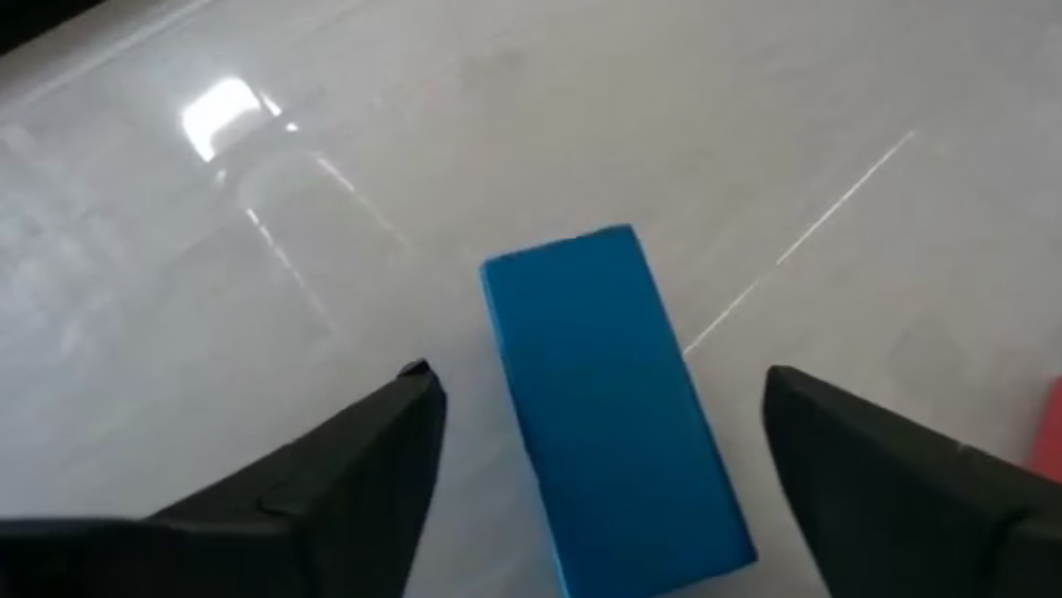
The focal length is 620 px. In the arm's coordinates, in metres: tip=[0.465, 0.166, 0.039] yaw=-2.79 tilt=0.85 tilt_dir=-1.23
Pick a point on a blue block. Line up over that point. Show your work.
Blue block: at (650, 535)
Going straight down, the gripper lands at: (607, 391)
Gap right in the image ≈ 0.005 m
Gap up in the image ≈ -0.025 m
Image right, in the arm's axes = (cos(yaw), sin(yaw)) = (cos(-2.79), sin(-2.79)) = (-0.939, -0.344)
Image up, in the arm's axes = (-sin(yaw), cos(yaw)) = (0.344, -0.939)
Move = gap right × image right + gap up × image up = 0.005 × (-0.939, -0.344) + (-0.025) × (0.344, -0.939) = (-0.013, 0.022) m
Goal = tip + move = (0.465, 0.166) + (-0.013, 0.022) = (0.452, 0.188) m
Length of the move = √((-0.013)² + 0.022²) = 0.026 m
Lined up to begin with (within 0.02 m)? 0.026 ≥ 0.02, so no
